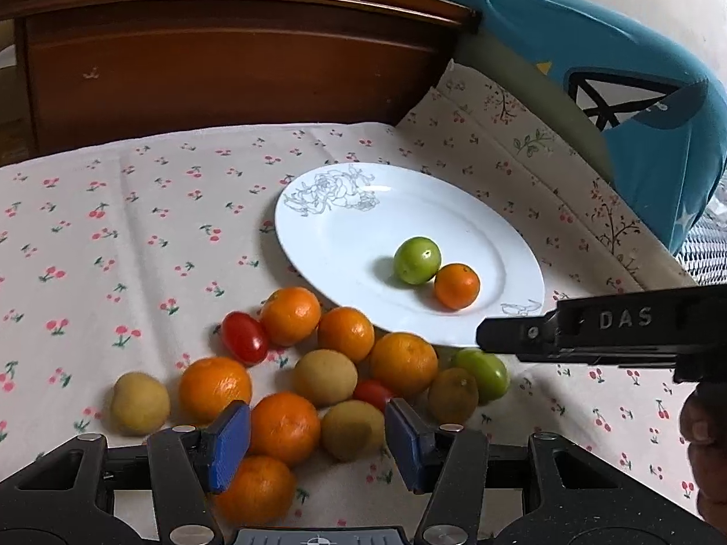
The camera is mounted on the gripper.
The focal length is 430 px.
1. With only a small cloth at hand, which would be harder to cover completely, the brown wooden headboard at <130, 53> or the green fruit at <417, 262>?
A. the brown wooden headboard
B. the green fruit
A
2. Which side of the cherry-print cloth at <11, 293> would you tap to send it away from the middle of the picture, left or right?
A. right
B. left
A
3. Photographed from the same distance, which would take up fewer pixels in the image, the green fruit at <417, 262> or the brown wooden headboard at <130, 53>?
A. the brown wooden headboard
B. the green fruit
B
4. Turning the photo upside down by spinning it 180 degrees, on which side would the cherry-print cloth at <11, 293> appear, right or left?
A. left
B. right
B
